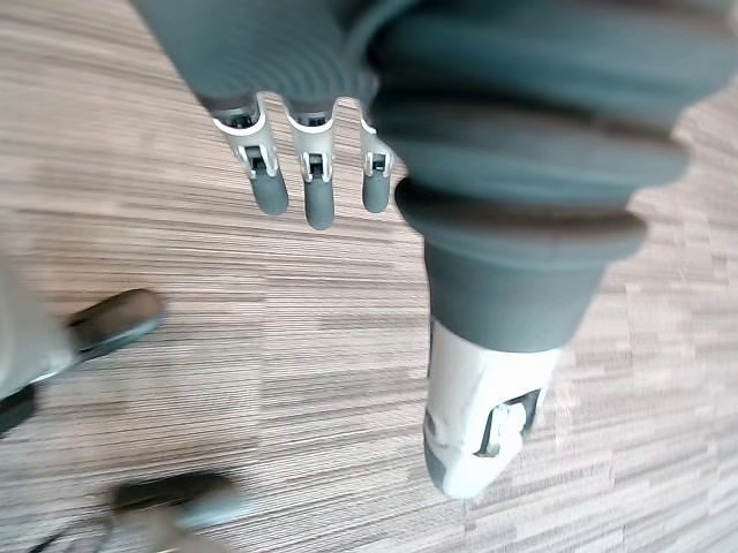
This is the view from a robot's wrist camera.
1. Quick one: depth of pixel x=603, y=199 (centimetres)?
About 6.7 cm
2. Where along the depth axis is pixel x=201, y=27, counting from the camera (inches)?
About 2.4 in
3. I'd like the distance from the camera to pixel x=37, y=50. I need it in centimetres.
About 47.0 cm
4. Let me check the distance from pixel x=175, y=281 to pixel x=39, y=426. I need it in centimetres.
About 24.6 cm
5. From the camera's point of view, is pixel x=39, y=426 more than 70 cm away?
No
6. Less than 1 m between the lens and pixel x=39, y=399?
Yes
